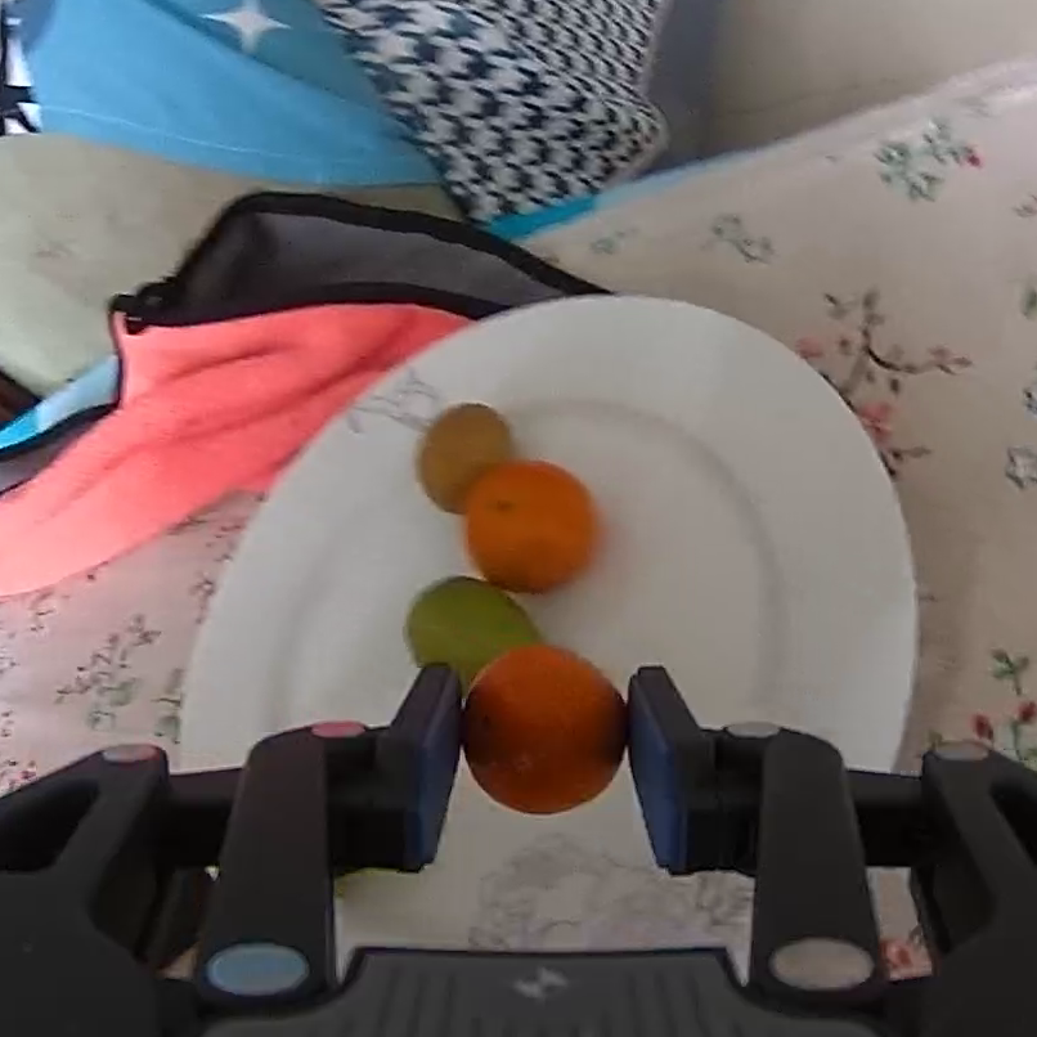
<question>Along the camera axes (x right, y up, z backward), how far is the kiwi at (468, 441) from the camera in each direction? Give signed values in inches.</question>
<answer>(-0.7, 0.2, -9.7)</answer>
